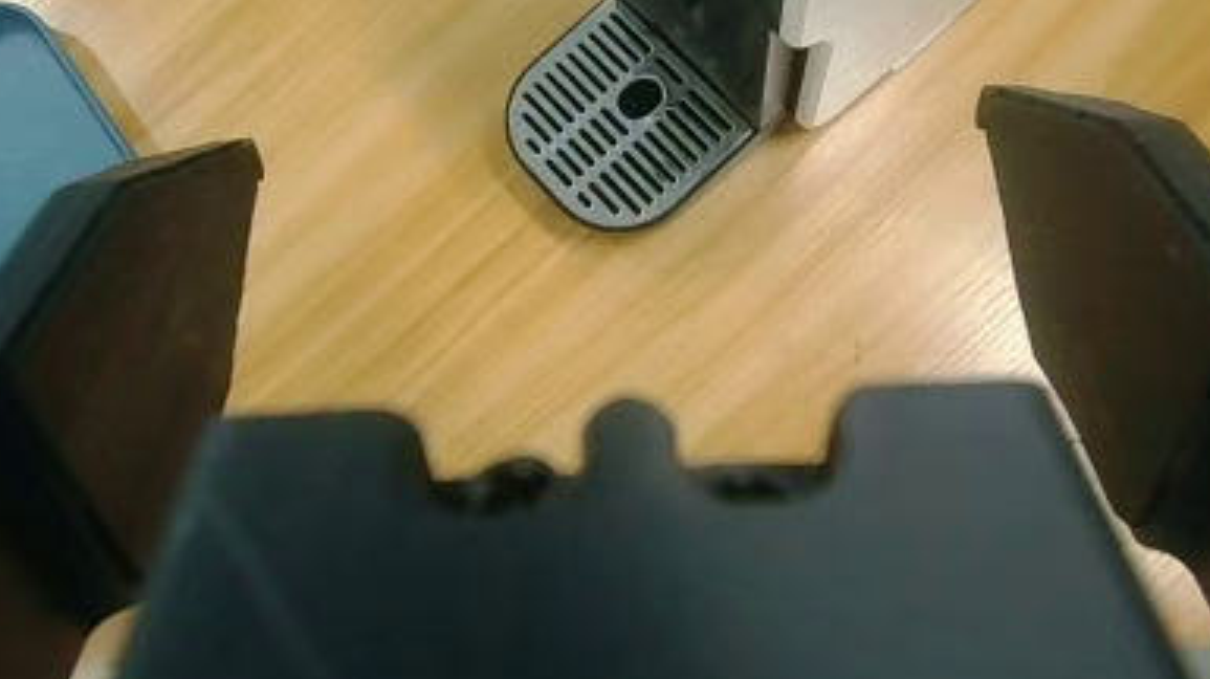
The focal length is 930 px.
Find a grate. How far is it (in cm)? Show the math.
Position in the image: (614, 117)
Endpoints: (545, 55), (688, 197)
Size in the image = √((688 - 545)² + (197 - 55)²) = 202 px
Real size ≈ 8.1 cm
Distance = focal length × real size / size in the image = 930 × 8.1 / 202 = 37.3 cm
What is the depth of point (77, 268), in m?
0.084
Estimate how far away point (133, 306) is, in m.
0.092
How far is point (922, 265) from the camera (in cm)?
36.3
